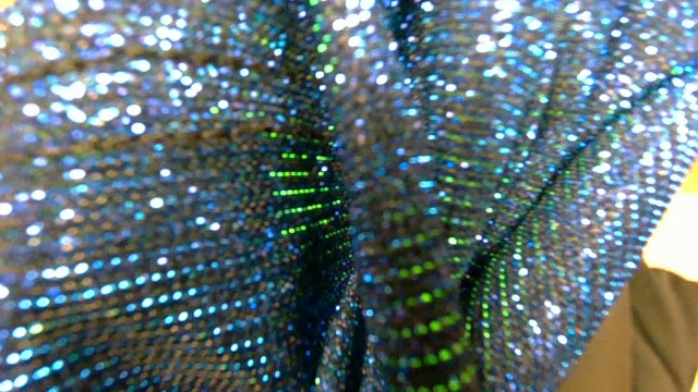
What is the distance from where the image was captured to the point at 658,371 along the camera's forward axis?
0.243 m

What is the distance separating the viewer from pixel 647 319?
261mm
